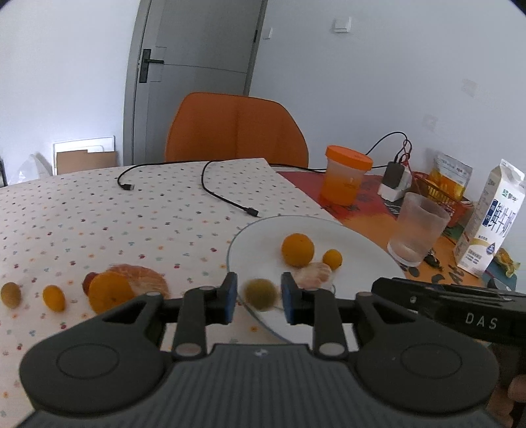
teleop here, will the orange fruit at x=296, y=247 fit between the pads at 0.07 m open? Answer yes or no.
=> Yes
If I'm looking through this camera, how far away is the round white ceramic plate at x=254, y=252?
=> About 0.276 m
